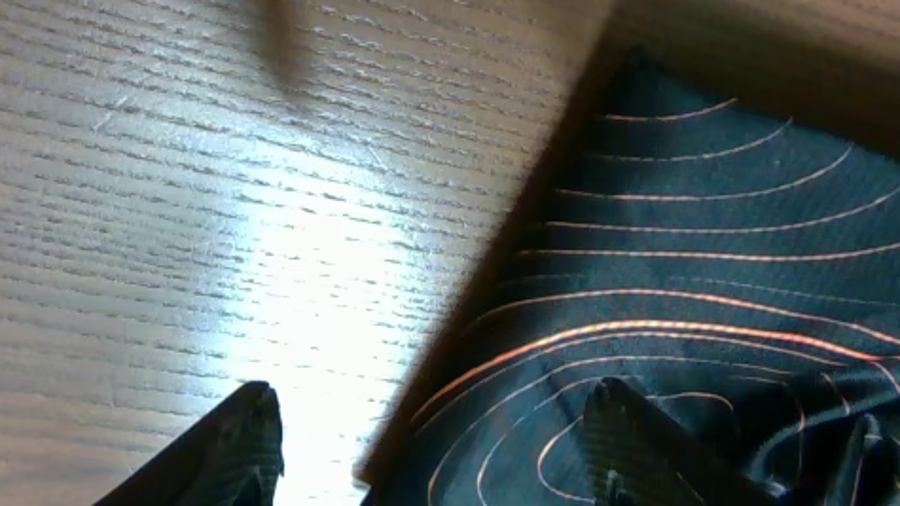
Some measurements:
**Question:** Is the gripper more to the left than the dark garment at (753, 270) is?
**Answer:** yes

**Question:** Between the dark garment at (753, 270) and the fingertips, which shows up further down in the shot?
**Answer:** the fingertips

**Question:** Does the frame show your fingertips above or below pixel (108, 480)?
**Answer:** above

